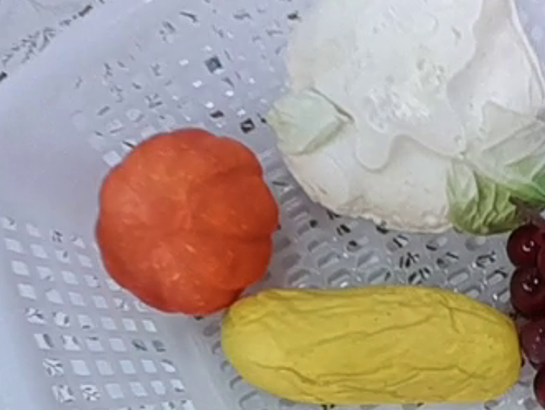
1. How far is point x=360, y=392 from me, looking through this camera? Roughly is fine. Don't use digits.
twenty centimetres
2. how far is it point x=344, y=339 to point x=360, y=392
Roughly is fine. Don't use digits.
two centimetres
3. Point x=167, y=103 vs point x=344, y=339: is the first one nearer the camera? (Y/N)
N
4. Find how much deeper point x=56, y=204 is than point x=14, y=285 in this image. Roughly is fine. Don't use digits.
five centimetres
